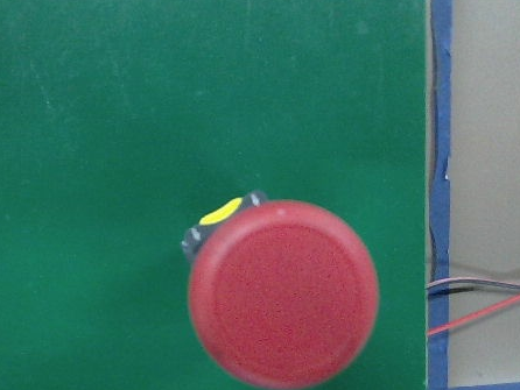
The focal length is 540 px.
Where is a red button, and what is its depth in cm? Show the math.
Pixel: (285, 295)
Edge pixels: (217, 229), (350, 362)
Size in pixels = sqrt((350 - 217)^2 + (362 - 229)^2) = 188 px
Real size: about 5.0 cm
Distance from the camera = focal length * real size / size in pixels = 540 * 5.0 / 188 = 14.4 cm
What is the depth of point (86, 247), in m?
0.18
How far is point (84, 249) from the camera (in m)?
0.18
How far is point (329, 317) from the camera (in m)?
0.14
